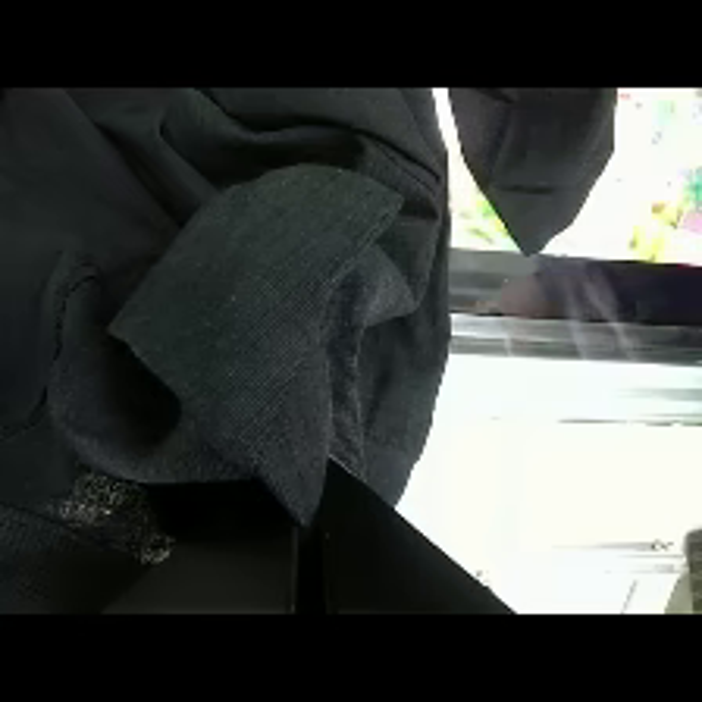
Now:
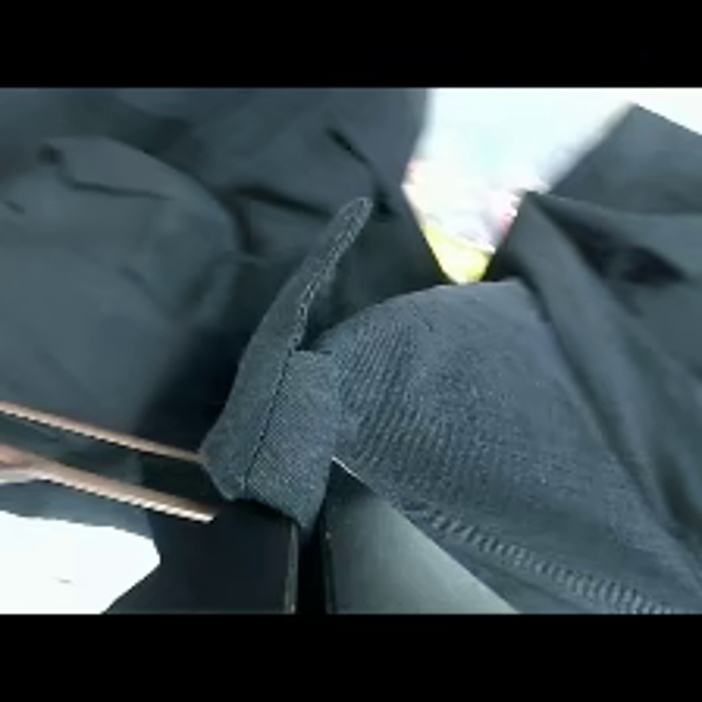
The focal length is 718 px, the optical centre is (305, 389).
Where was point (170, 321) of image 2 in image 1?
out of view
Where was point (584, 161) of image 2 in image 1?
out of view
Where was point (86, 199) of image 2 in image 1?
out of view
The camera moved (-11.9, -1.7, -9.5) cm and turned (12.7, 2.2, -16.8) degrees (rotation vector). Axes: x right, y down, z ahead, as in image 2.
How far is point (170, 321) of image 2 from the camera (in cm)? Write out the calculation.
Match in image 1: out of view, so can't triangulate
Depth by eye ≈ 36.8 cm
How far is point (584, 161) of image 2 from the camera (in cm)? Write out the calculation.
Match in image 1: out of view, so can't triangulate
Depth by eye ≈ 40.9 cm
